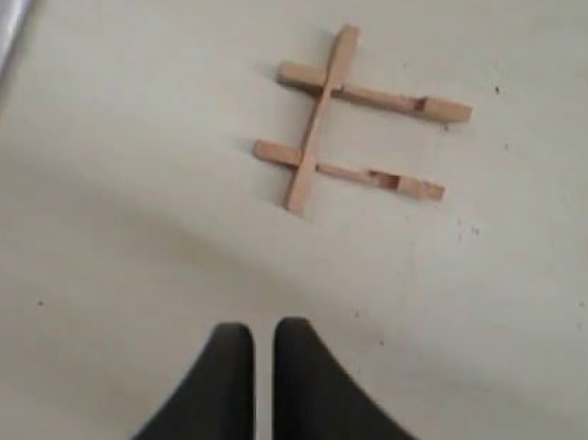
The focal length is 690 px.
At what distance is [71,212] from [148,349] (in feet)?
0.22

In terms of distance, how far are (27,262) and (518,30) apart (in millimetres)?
223

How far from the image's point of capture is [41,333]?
0.28 meters

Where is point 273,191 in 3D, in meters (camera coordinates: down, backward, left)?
(-0.012, -0.288, 0.008)

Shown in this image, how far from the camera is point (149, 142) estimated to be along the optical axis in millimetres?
281

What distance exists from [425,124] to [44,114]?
156mm

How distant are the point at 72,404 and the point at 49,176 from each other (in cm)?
9.6

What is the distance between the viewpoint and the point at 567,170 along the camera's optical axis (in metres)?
0.30

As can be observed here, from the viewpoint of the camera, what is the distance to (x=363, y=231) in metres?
0.29

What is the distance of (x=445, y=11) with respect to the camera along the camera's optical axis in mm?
288

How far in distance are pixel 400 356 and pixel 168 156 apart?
0.422 ft

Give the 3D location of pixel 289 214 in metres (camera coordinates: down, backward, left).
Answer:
(-0.002, -0.289, 0.002)

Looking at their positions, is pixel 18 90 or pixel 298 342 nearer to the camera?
pixel 298 342

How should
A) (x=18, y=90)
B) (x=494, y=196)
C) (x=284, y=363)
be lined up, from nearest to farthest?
(x=284, y=363)
(x=18, y=90)
(x=494, y=196)

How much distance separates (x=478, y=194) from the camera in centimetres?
29.6

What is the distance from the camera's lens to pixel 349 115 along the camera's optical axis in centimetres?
28.8

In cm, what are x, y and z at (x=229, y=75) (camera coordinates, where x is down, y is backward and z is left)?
(-5.9, -28.2, 2.6)

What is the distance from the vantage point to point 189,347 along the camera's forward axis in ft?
0.95

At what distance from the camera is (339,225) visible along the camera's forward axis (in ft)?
0.96

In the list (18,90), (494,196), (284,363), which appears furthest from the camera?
(494,196)

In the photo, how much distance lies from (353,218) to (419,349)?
6.2 cm

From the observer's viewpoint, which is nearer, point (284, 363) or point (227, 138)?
point (284, 363)

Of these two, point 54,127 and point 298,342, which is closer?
point 298,342
